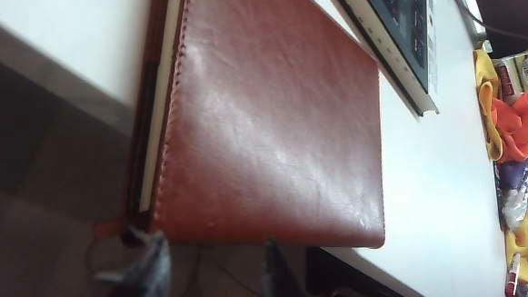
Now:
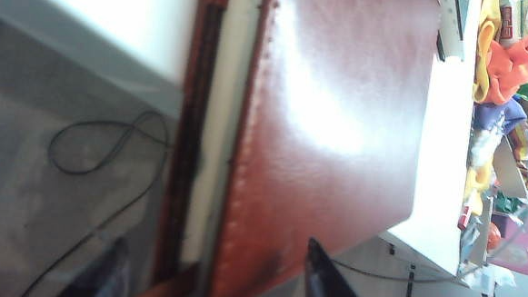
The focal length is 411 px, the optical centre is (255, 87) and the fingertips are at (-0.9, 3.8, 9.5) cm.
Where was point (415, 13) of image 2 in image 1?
[336, 65]
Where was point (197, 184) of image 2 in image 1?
[146, 166]
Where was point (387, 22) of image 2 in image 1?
[298, 70]
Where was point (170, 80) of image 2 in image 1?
[124, 104]
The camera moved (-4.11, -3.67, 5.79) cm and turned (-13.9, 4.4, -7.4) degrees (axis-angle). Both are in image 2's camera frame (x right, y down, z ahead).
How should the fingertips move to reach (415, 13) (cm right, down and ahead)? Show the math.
Same point in image 1: (336, 65)
Lens distortion: small
Corrected for the turn = (336, 65) rotated by (13.9, -4.4, 7.4) degrees = (315, -28)
Shift in x = 315 - 415 = -100 px
Pixels from centre = 315 - 255 = 60 px
Depth = (focal length * move right - pixels from centre * move ahead) / shift = (411 * (-4.11) - 60 * 5.79) / (-100) = (-1689.21 - 347.4) / (-100) = -2036.61 / (-100) = 20.4 cm
Right of the camera = (x - centre x) * depth / focal length = (415 - 255) * 20.4 / 411 = 7.9 cm
Down from the camera = (y - centre y) * depth / focal length = (13 - 87) * 20.4 / 411 = -3.7 cm
From the fingertips = (right, down, depth) - fingertips = (7.9, -3.7, 20.4) - (-0.9, 3.8, 9.5) = (8.8, -7.5, 10.9) cm
Would the fingertips close on that exact spot? no
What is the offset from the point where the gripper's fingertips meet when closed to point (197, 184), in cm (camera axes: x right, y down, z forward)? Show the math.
Same point in image 1: (146, 166)
Lens distortion: small
Corrected for the turn = (146, 166) rotated by (13.9, -4.4, 7.4) degrees = (110, 49)
Shift in y = 49 - 184 = -135 px
Pixels from centre = 49 - 87 = -38 px
Depth = (focal length * move down - pixels from centre * move ahead) / shift = (411 * (-3.67) - (-38) * 5.79) / (-135) = (-1508.37 - (-220.02)) / (-135) = -1288.35 / (-135) = 9.5 cm
Right of the camera = (x - centre x) * depth / focal length = (197 - 255) * 9.5 / 411 = -1.3 cm
Down from the camera = (y - centre y) * depth / focal length = (184 - 87) * 9.5 / 411 = 2.2 cm
From the fingertips = (right, down, depth) - fingertips = (-1.3, 2.2, 9.5) - (-0.9, 3.8, 9.5) = (-0.4, -1.6, 0.0) cm
Would the fingertips close on that exact spot? maybe
